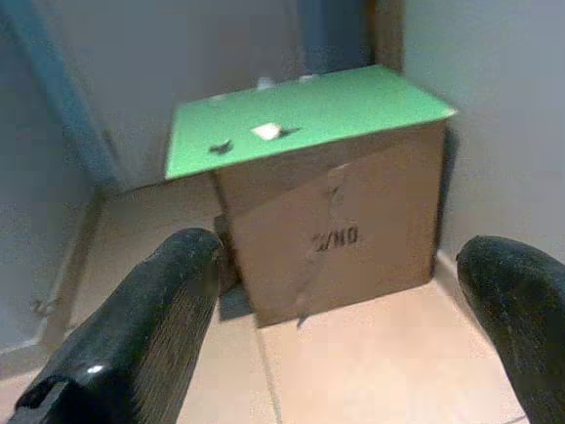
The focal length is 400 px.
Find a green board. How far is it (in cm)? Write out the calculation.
Position in the image: (354, 103)
Edges: (171, 142), (418, 89)
Apparent size = sqrt((418 - 171)^2 + (142 - 89)^2) = 253 px
True size ≈ 57.4 cm
Distance from the camera = focal length * true size / apparent size = 400 * 57.4 / 253 = 90.8 cm
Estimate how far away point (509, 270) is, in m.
0.082
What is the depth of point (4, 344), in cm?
93.0
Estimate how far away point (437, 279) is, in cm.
105.8
